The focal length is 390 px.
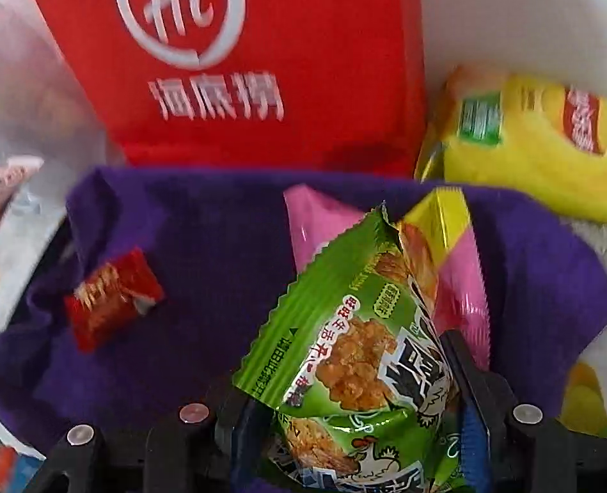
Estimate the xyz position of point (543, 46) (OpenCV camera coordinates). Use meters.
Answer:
(0.176, -0.153, 0.229)

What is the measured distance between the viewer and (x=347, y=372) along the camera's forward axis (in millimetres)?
81

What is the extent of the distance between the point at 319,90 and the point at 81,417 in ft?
0.791

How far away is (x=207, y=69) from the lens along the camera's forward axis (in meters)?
0.197

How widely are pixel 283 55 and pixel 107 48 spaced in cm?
12.2

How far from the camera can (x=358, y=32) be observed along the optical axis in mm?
152

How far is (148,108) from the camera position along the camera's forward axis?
23.9cm

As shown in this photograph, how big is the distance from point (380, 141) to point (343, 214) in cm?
5.6

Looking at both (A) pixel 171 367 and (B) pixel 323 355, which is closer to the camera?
(B) pixel 323 355

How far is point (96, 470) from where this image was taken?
63 millimetres

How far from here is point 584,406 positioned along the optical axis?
147 millimetres

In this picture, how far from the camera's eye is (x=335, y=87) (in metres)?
0.182

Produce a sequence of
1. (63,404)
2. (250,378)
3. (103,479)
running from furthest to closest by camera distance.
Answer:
1. (63,404)
2. (250,378)
3. (103,479)

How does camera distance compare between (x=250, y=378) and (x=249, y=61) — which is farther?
(x=249, y=61)

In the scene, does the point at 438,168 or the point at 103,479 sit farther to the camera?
the point at 438,168

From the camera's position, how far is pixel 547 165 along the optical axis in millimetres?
196

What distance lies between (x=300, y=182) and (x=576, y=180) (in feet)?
0.554

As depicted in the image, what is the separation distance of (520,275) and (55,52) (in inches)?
15.01

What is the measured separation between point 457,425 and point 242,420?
2.02 inches

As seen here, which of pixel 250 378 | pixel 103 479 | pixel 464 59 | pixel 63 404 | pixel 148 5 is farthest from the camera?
pixel 464 59

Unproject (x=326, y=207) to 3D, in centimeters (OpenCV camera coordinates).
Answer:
(1.0, -1.8, 17.8)

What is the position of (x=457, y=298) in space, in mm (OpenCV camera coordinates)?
(70, 24, 171)

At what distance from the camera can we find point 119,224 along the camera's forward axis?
0.296 meters
